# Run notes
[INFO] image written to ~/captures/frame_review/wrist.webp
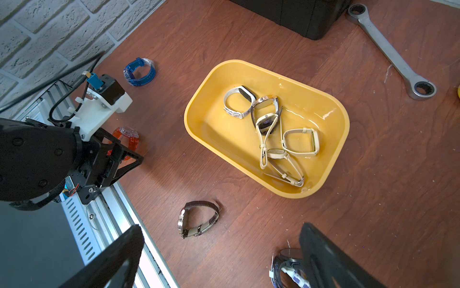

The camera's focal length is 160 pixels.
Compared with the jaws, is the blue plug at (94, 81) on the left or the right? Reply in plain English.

Measured against the claw, the blue plug at (94, 81) lies left.

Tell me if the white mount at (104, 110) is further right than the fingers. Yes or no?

No.

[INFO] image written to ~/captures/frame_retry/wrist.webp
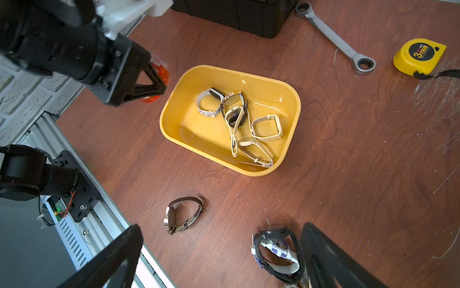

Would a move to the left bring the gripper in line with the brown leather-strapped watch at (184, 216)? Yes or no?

Yes.

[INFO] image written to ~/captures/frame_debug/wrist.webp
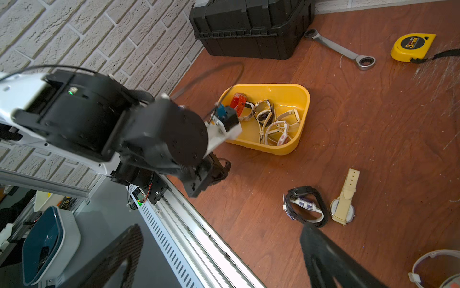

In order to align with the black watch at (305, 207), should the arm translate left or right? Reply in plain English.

Relative to the gripper, the black watch at (305, 207) is on the right.

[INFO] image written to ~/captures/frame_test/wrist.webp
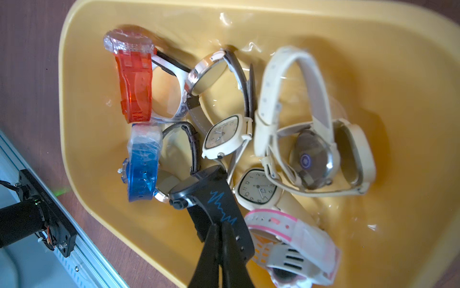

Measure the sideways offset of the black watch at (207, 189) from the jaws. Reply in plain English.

The left/right displacement of the black watch at (207, 189) relative to the tool tip is 12 millimeters to the left.

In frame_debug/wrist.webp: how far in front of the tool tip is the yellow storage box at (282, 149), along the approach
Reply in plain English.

The forward offset of the yellow storage box at (282, 149) from the gripper's fingertips along the tool axis is 243 millimeters.

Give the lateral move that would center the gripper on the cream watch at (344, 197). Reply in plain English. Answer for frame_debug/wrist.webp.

To line the gripper up with the cream watch at (344, 197), it needs to move 200 millimeters to the right.

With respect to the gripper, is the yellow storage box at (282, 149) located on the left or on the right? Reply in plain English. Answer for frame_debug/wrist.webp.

To grasp the yellow storage box at (282, 149), the jaws have to slide right.

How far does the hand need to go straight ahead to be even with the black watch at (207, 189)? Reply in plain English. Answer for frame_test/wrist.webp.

Moving straight along its axis, the tool tip reaches the level of the black watch at (207, 189) after 21 millimeters.

